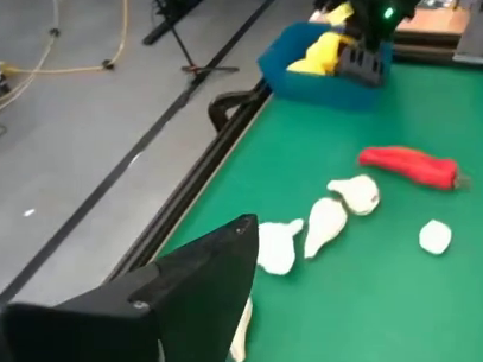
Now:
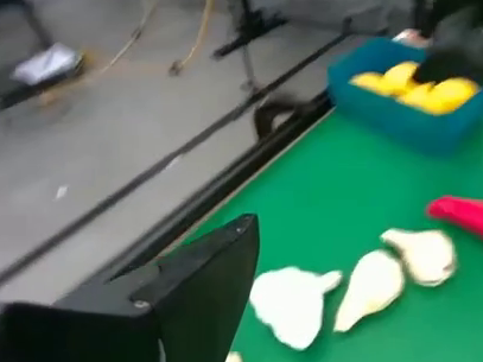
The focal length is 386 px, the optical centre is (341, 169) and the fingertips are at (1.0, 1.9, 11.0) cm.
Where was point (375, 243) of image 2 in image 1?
[322, 193]
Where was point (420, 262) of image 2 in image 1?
[355, 199]
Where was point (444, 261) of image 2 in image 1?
[371, 195]
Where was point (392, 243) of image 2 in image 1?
[334, 190]
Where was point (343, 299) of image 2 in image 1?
[307, 236]
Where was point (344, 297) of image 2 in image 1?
[307, 235]
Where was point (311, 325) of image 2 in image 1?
[288, 258]
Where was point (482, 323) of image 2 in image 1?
[403, 233]
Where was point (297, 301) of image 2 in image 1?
[274, 243]
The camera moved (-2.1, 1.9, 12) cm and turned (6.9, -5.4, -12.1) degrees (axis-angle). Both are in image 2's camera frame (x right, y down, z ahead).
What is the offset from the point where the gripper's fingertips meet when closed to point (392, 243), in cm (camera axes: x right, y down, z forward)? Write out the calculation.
Same point in image 1: (334, 190)
Lens distortion: small
Corrected for the turn = (334, 190) rotated by (-6.9, 5.4, 12.1) degrees = (361, 239)
Parallax in x = 361 - 392 = -31 px
Pixels from centre = 361 - 341 = 20 px
Depth = (focal length * move right - pixels from centre * move ahead) / parallax = (386 * (-2.1) - 20 * 12) / (-31) = (-810.6 - 240) / (-31) = -1050.6 / (-31) = 33.9 cm
Right of the camera = (x - centre x) * depth / focal length = (392 - 341) * 33.9 / 386 = 4.5 cm
Down from the camera = (y - centre y) * depth / focal length = (243 - 169) * 33.9 / 386 = 6.5 cm
From the fingertips = (right, down, depth) - fingertips = (4.5, 6.5, 33.9) - (1.0, 1.9, 11.0) = (3.5, 4.6, 22.9) cm
Would closing now pinch that exact spot? no
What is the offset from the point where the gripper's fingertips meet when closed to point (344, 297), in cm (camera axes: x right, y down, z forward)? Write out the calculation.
Same point in image 1: (307, 235)
Lens distortion: small
Corrected for the turn = (307, 235) rotated by (-6.9, 5.4, 12.1) degrees = (324, 278)
Parallax in x = 324 - 344 = -20 px
Pixels from centre = 324 - 341 = -17 px
Depth = (focal length * move right - pixels from centre * move ahead) / parallax = (386 * (-2.1) - (-17) * 12) / (-20) = (-810.6 - (-204)) / (-20) = -606.6 / (-20) = 30.3 cm
Right of the camera = (x - centre x) * depth / focal length = (344 - 341) * 30.3 / 386 = 0.2 cm
Down from the camera = (y - centre y) * depth / focal length = (297 - 169) * 30.3 / 386 = 10.0 cm
From the fingertips = (right, down, depth) - fingertips = (0.2, 10.0, 30.3) - (1.0, 1.9, 11.0) = (-0.8, 8.1, 19.3) cm
Would closing now pinch that exact spot? no
